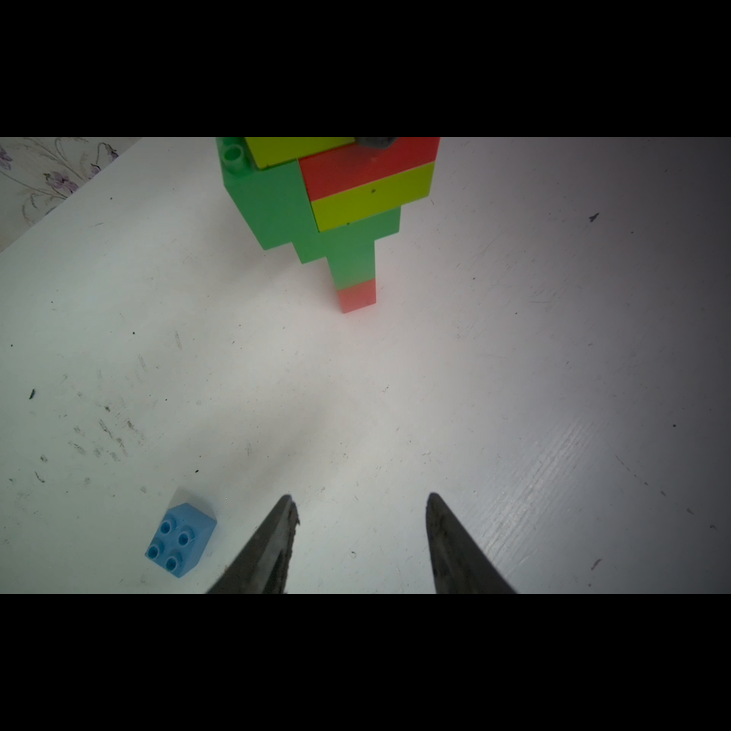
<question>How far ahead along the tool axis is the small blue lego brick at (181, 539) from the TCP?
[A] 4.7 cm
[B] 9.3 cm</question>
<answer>[A]</answer>
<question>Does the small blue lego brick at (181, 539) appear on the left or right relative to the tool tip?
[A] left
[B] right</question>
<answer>[A]</answer>
